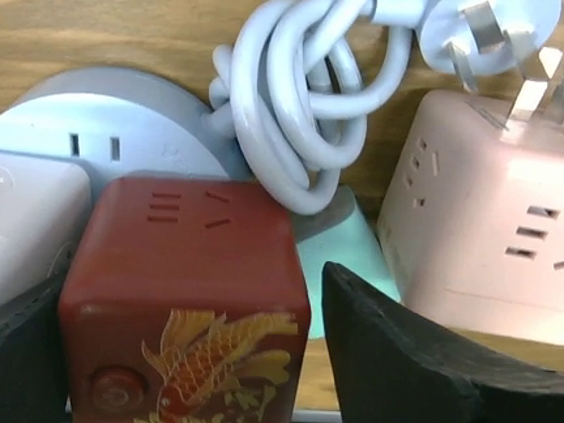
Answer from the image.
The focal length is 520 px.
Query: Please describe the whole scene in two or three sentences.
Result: Several electrical socket units rest on a wooden surface, including a dark red cube decorated with a golden fish, a pale pink cube and a round pale grey unit. A coiled light grey cable with a plug lies among them, beside a flat teal object. Dark gripper fingers are visible at the lower edge of the view, on either side of the red cube.
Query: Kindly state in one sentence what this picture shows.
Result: The picture shows a dark gripper positioned around a red cube socket with a golden fish design, amid other socket units and a coiled grey cable on a wooden surface.
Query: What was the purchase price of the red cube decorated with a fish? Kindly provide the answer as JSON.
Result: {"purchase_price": null, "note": "The price cannot be determined from the photo."}
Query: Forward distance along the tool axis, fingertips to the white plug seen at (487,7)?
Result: about 0.048 m
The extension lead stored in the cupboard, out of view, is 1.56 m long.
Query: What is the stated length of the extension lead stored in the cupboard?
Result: The stated length of the extension lead is 1.56 m.
